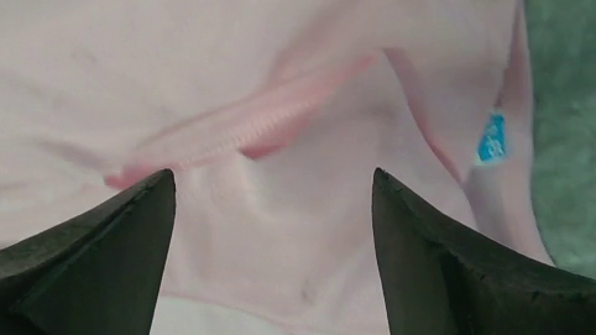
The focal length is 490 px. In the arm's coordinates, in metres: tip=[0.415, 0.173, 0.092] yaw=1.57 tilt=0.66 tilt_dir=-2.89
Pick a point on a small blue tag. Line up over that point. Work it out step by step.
Small blue tag: at (493, 151)
Spot straight below the gripper: (311, 125)
Offset right in the picture ≈ 0.081 m
Offset up in the picture ≈ -0.009 m
Picture right, in the arm's axes = (cos(yaw), sin(yaw)) = (cos(1.57), sin(1.57)) = (0.001, 1.000)
Picture up, in the arm's axes = (-sin(yaw), cos(yaw)) = (-1.000, 0.001)
Move = offset right · picture right + offset up · picture up = 0.081 · (0.001, 1.000) + (-0.009) · (-1.000, 0.001) = (0.009, 0.081) m
Target = tip + move = (0.415, 0.173) + (0.009, 0.081) = (0.424, 0.254) m
Distance to move = √(0.009² + 0.081²) = 0.081 m
Already lined up (within 0.02 m)? 0.081 ≥ 0.02, so no
